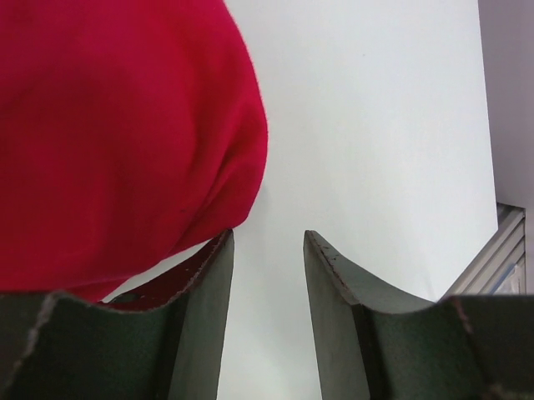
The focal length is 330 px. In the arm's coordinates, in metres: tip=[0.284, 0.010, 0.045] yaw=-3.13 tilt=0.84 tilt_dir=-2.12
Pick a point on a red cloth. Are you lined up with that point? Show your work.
Red cloth: pixel (134, 125)
Where the gripper would land if lowered straight down: (234, 221)
Error right in the picture ≈ -0.051 m
Error up in the picture ≈ 0.051 m
Picture right, in the arm's axes = (cos(yaw), sin(yaw)) = (cos(-3.13), sin(-3.13)) = (-1.000, -0.012)
Picture up, in the arm's axes = (-sin(yaw), cos(yaw)) = (0.012, -1.000)
Move = error right · picture right + error up · picture up = -0.051 · (-1.000, -0.012) + 0.051 · (0.012, -1.000) = (0.052, -0.050) m
Goal = tip + move = (0.284, 0.010) + (0.052, -0.050) = (0.336, -0.040) m
Distance to move = √(0.052² + (-0.050)²) = 0.072 m
Lined up (within 0.02 m)? 0.072 ≥ 0.02, so no
